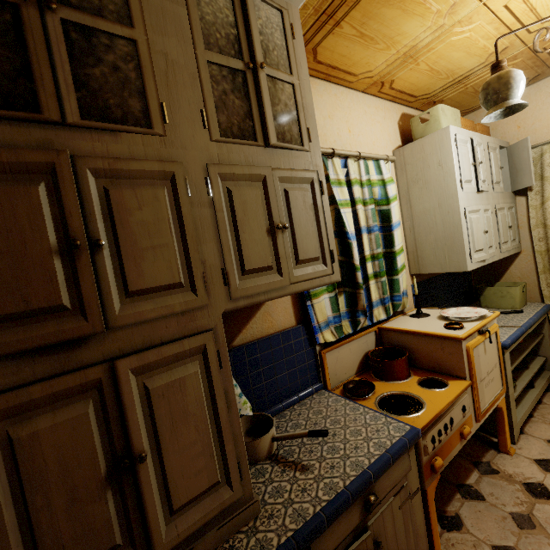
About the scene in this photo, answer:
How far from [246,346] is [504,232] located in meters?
2.64

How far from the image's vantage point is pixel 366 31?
162 centimetres

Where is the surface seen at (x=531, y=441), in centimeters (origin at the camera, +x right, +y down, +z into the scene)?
(196, 127, 210)

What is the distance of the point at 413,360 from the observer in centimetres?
195

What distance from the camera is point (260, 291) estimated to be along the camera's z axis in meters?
1.03

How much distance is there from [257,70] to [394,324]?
1.86 metres

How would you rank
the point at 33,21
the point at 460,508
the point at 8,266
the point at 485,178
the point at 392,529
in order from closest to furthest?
1. the point at 8,266
2. the point at 33,21
3. the point at 392,529
4. the point at 460,508
5. the point at 485,178

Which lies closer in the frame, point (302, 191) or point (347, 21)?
point (302, 191)

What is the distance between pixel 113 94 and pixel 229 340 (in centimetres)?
115

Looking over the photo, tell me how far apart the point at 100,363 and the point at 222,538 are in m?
0.71

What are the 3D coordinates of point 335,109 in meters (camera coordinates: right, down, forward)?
(0.46, -1.24, 2.07)

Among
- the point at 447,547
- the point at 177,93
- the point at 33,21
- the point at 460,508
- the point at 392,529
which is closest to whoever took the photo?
the point at 33,21

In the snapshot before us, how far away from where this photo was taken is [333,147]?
2033mm

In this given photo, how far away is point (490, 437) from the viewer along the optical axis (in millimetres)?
2205

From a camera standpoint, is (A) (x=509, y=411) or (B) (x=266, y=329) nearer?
(B) (x=266, y=329)

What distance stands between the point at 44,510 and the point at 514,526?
7.40ft

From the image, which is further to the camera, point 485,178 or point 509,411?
point 485,178

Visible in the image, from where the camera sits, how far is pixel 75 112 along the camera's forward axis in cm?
74

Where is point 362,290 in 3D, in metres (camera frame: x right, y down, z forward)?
(0.61, 0.11, 1.93)

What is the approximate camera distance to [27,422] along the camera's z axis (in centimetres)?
66

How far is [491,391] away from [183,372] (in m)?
2.08

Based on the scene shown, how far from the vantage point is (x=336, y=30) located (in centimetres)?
157

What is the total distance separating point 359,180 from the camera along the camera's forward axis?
6.83ft
